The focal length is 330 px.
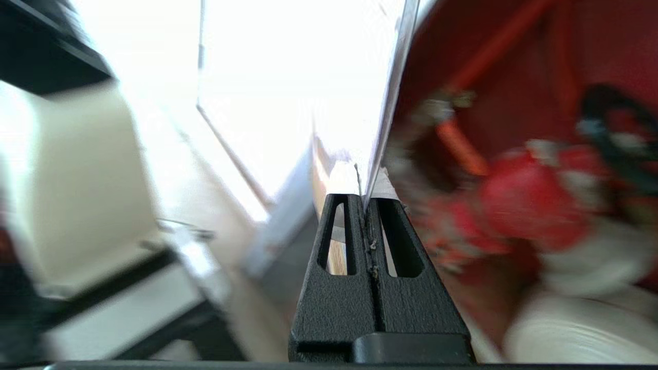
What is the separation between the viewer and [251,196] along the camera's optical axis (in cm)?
130.2

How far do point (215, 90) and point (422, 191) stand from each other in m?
0.889

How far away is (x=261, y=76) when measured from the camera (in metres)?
0.897

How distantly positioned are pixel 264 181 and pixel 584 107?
1.013 meters

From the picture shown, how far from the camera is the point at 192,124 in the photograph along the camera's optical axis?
53.17 inches

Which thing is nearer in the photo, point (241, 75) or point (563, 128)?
point (563, 128)

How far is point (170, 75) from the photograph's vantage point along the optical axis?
49.95 inches

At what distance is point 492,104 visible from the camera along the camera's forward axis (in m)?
0.441

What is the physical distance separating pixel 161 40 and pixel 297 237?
0.960 m

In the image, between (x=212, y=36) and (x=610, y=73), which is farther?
(x=212, y=36)

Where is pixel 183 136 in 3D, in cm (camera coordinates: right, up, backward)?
(-65.6, 21.9, -147.7)

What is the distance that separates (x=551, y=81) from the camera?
381 millimetres

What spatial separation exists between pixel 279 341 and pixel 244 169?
65.7 cm

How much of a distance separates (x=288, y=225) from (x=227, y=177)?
744 millimetres

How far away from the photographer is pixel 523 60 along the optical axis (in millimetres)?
390

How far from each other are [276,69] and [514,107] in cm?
57.5

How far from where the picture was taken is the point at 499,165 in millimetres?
361

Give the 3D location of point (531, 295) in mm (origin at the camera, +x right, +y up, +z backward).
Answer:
(275, -149, -449)

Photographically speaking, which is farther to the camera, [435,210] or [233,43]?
[233,43]

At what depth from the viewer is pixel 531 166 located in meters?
0.335

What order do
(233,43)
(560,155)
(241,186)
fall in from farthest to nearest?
(241,186), (233,43), (560,155)

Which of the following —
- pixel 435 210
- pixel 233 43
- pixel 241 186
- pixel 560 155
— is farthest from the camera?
pixel 241 186

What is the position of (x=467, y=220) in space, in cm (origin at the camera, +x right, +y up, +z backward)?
(17.0, -4.3, -41.2)
